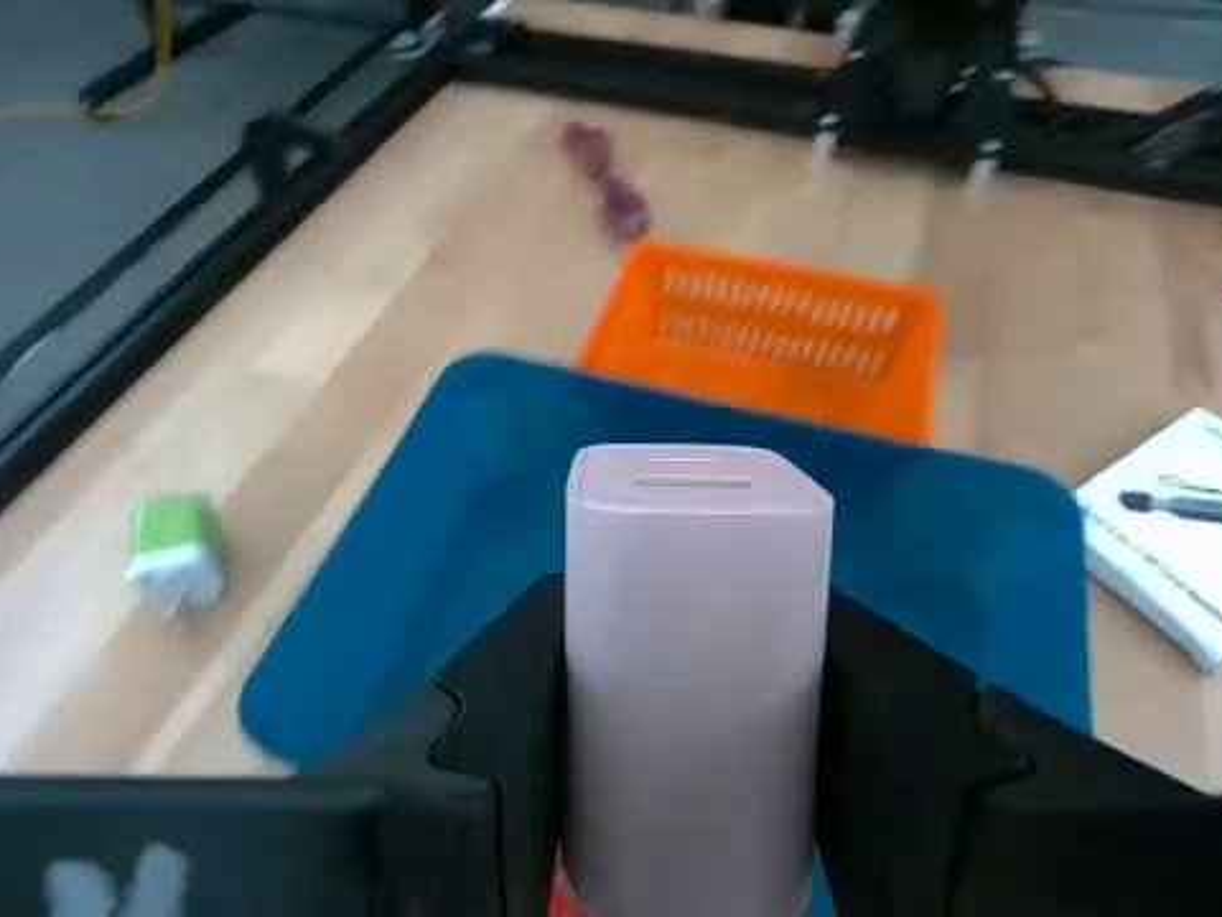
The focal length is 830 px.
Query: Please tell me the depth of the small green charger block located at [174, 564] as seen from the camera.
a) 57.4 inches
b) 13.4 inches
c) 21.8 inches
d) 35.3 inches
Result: b)
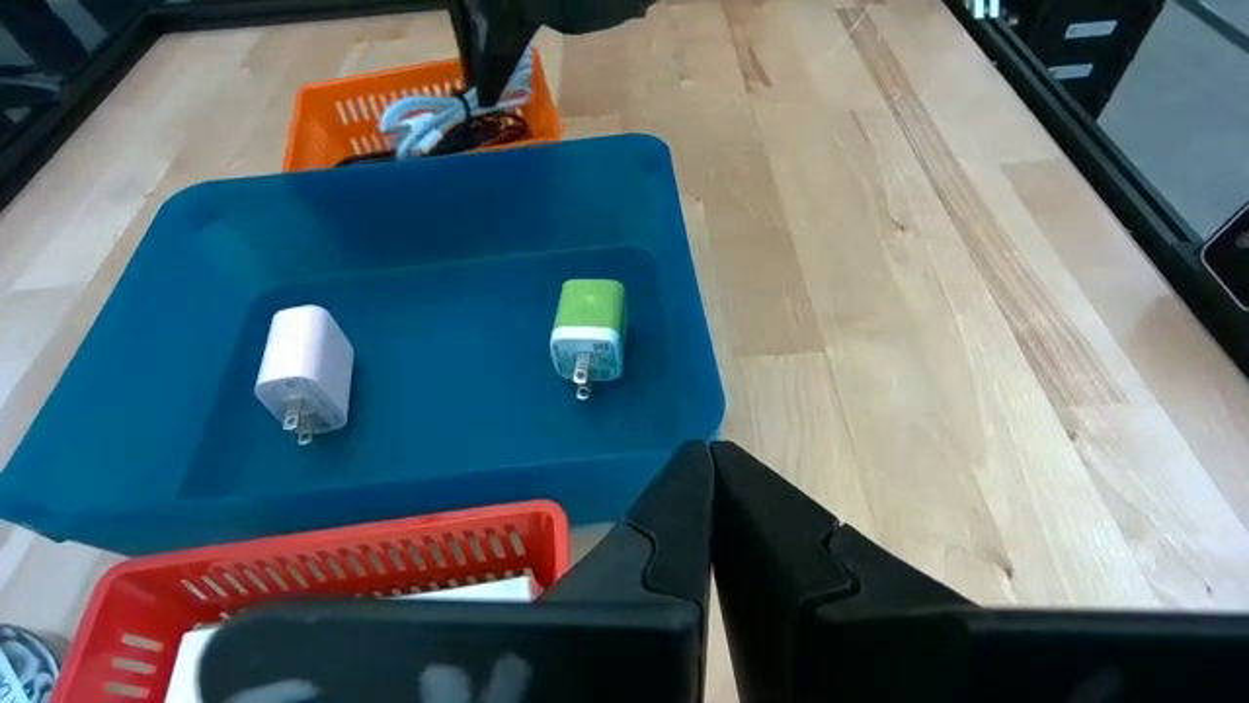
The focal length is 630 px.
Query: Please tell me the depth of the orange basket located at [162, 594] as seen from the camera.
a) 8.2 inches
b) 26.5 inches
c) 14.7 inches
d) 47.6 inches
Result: a)
